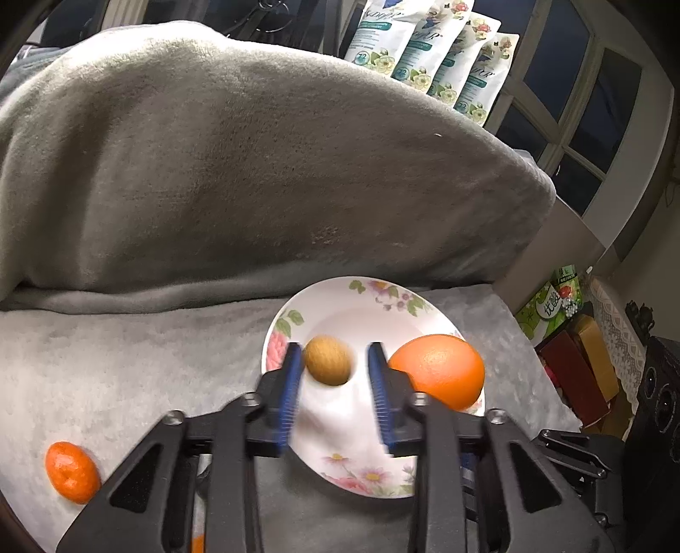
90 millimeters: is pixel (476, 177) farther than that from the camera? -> yes
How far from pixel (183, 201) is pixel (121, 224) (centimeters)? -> Approximately 5.1 centimeters.
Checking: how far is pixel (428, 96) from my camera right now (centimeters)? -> The depth is 14.6 centimeters.
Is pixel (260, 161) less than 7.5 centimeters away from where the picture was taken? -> no
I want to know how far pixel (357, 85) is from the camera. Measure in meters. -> Depth: 0.121 meters.
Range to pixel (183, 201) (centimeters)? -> I'd estimate 13.0 centimeters.
